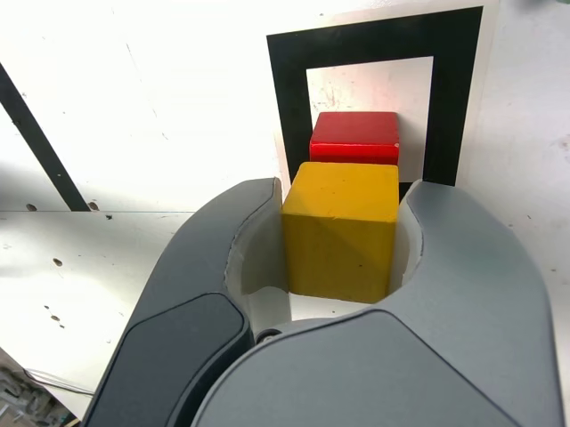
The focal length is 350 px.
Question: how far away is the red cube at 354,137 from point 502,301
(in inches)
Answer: 4.4

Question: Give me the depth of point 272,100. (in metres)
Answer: 0.193

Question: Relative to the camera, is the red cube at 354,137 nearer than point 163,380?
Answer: Nope.

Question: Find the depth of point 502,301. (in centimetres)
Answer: 6.3

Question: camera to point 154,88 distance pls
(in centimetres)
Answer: 20.3

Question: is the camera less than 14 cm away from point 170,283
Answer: Yep.

